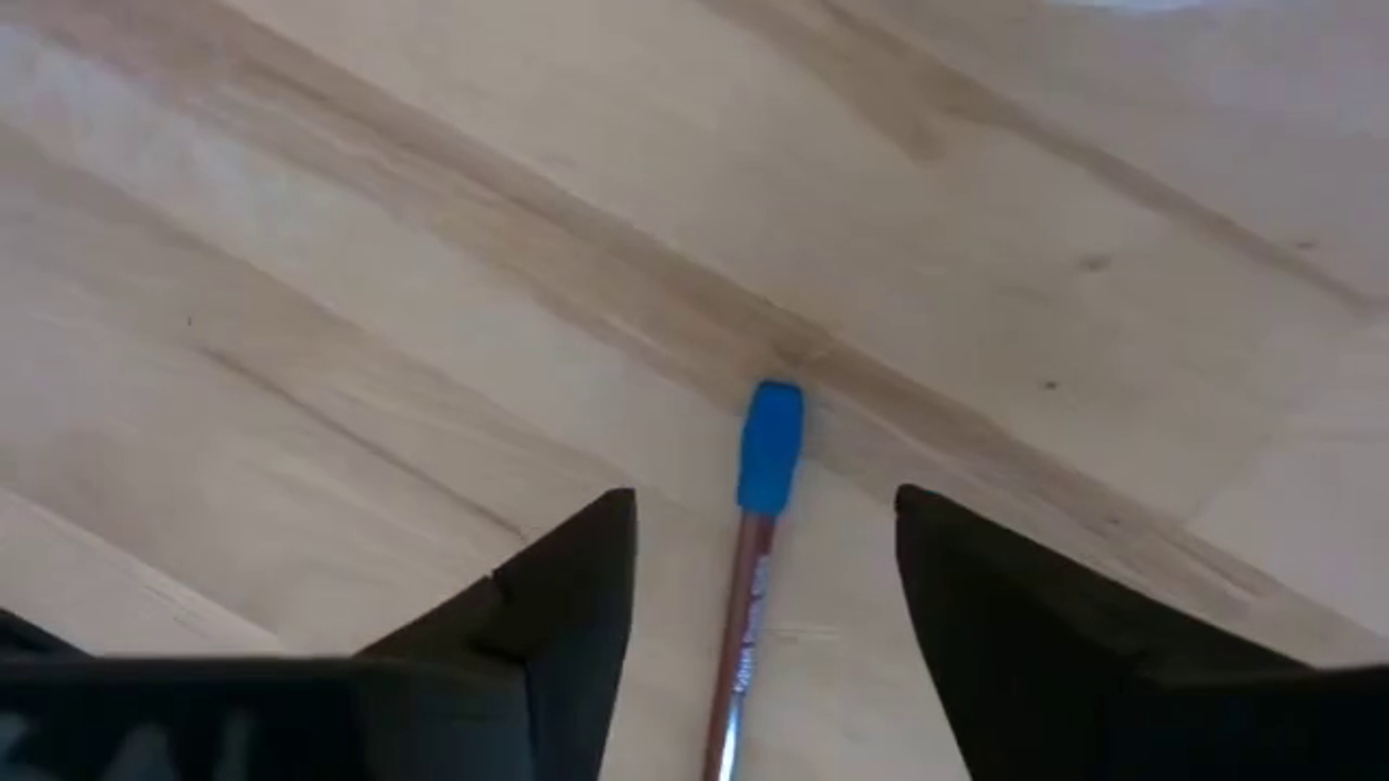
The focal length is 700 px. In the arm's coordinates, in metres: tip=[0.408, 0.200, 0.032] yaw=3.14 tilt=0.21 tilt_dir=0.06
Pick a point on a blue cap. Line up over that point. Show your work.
Blue cap: at (773, 443)
Where the gripper would land: (781, 446)
Gap right in the image ≈ -0.002 m
Gap up in the image ≈ 0.000 m
Image right, in the arm's axes = (cos(yaw), sin(yaw)) = (cos(3.14), sin(3.14)) = (-1.000, 0.002)
Image up, in the arm's axes = (-sin(yaw), cos(yaw)) = (-0.002, -1.000)
Move = gap right × image right + gap up × image up = -0.002 × (-1.000, 0.002) + 0.000 × (-0.002, -1.000) = (0.002, 0.000) m
Target = tip + move = (0.408, 0.200) + (0.002, 0.000) = (0.410, 0.200) m
Distance to move = √(0.002² + 0.000²) = 0.002 m
Lined up to begin with (within 0.02 m)? 0.002 < 0.02, so yes
